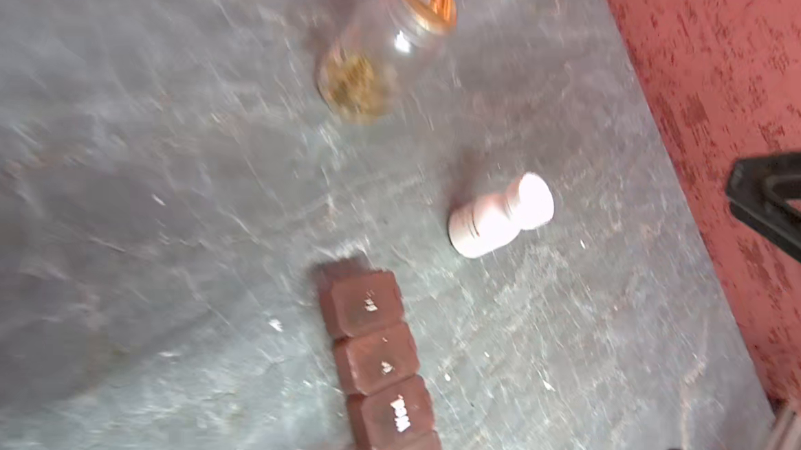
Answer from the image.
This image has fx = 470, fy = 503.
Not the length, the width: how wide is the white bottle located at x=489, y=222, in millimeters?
roughly 32 mm
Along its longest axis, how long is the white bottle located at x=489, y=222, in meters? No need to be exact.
I'd put the white bottle located at x=489, y=222 at 0.08 m.
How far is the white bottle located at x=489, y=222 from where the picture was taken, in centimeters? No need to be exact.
I'd say 31 cm.
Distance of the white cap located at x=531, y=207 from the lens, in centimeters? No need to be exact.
Maybe 29 cm.
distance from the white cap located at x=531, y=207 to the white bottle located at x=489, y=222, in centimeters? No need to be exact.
Roughly 3 cm in a straight line.
